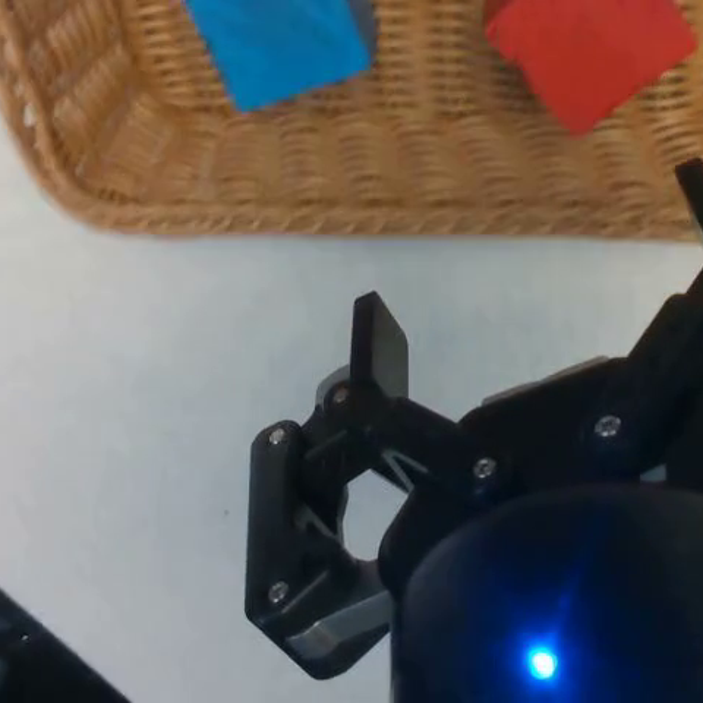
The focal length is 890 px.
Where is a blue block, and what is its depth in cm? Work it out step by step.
Location: (279, 46)
Opposite edges: (211, 55), (371, 55)
Apparent size = 371 - 211 = 160 px
True size ≈ 5.2 cm
Distance from the camera = focal length * true size / apparent size = 890 * 5.2 / 160 = 28.9 cm
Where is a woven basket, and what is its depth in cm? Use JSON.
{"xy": [421, 161], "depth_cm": 34.2}
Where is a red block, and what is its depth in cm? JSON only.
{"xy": [590, 51], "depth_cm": 28.1}
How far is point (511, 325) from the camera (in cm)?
43.2
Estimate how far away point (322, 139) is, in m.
0.351
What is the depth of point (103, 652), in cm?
61.4
